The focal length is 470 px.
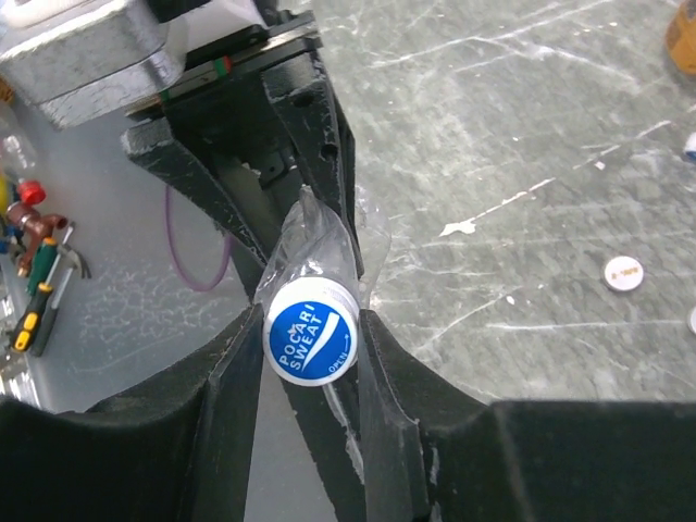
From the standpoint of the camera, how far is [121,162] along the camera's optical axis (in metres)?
0.619

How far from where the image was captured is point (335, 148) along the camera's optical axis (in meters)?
0.199

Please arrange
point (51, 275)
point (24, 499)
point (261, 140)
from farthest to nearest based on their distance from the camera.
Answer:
1. point (51, 275)
2. point (261, 140)
3. point (24, 499)

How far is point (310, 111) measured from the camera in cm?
17.7

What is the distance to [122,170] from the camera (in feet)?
2.028

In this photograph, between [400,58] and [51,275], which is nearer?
[400,58]

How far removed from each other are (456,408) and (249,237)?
0.556 feet

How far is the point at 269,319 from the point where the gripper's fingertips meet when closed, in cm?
1.8

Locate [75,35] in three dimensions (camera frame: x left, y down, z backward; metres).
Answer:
(0.065, -0.054, -0.109)

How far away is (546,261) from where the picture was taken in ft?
1.435

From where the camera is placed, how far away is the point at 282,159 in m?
0.239

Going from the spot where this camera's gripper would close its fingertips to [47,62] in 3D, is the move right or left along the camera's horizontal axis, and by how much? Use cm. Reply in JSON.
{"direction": "left", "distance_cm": 6.2}

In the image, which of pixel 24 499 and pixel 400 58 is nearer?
pixel 24 499

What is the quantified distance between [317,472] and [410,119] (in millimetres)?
383

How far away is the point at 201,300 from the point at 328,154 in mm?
408

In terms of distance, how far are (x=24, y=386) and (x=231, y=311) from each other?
380mm

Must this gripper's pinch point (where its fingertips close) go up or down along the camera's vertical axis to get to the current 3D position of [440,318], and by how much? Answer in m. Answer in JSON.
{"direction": "down", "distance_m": 0.038}

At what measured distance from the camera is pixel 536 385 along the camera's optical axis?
17.12 inches

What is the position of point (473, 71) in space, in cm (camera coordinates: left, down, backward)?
(-12.3, -18.7, -46.9)

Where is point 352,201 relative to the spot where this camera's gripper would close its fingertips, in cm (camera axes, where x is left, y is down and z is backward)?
(-1.4, -4.7, -8.6)

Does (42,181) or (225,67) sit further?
(42,181)

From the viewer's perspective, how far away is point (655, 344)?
1.329 ft

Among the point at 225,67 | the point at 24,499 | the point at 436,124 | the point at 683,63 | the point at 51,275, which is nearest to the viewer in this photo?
the point at 24,499

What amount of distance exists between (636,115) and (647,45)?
63mm

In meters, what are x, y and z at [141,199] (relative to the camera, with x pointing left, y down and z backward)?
(0.269, -0.080, -0.603)

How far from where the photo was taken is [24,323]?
2.083 feet
